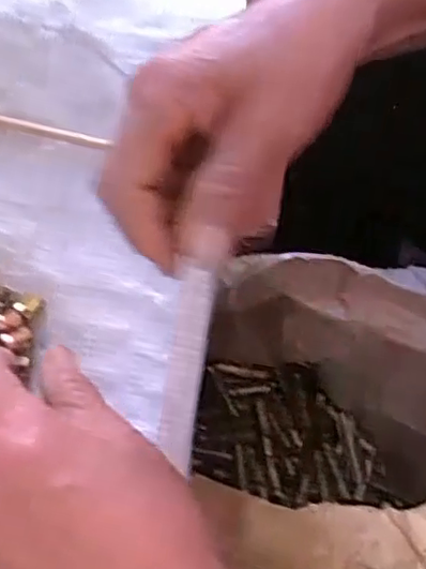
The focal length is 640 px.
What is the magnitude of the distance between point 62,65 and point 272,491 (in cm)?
35.5

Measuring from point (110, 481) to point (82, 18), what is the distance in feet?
0.802

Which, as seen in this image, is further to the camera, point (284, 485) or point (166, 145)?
point (284, 485)

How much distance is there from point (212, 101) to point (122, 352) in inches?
5.51

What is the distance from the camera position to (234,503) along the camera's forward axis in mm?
343

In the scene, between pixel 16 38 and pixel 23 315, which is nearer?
pixel 23 315

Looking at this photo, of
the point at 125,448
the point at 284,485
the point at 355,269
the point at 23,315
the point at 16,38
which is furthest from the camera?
the point at 284,485

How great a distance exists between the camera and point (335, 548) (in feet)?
1.095

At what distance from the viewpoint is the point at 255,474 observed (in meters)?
0.527

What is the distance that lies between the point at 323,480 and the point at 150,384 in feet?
0.894

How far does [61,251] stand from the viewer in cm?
31.8

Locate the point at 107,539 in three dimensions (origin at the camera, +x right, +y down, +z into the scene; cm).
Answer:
(-3.5, 8.0, 21.8)

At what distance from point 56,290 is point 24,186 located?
2.34 inches

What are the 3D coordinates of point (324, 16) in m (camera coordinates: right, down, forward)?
(0.041, -0.099, 0.230)

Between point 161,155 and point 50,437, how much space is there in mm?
105

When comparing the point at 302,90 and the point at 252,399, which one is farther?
the point at 252,399

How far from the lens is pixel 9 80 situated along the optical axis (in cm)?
33.3

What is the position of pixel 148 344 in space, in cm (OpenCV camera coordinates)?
(-3.2, 2.7, 31.1)

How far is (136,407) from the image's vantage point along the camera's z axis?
304 millimetres

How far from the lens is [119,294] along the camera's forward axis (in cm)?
31.5

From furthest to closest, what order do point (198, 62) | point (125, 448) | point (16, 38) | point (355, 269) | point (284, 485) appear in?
point (284, 485)
point (355, 269)
point (16, 38)
point (125, 448)
point (198, 62)

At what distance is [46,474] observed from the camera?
0.726 ft

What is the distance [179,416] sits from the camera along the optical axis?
300 millimetres
